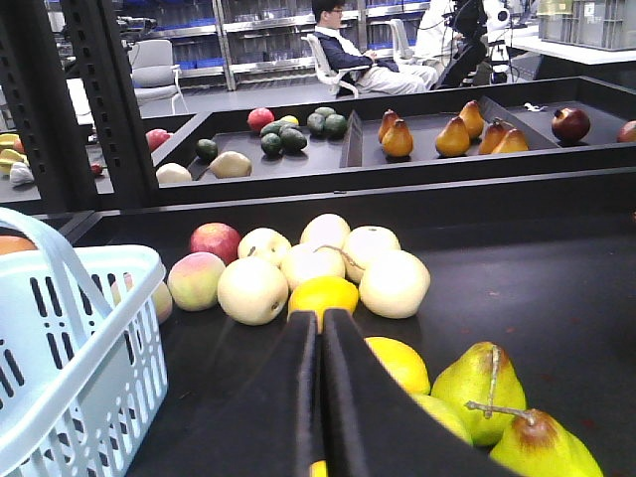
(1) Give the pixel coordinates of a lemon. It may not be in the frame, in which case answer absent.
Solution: (320, 294)
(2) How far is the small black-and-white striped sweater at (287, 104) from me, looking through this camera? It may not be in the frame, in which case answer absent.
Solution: absent
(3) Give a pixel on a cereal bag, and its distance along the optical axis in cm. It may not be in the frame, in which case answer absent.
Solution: absent
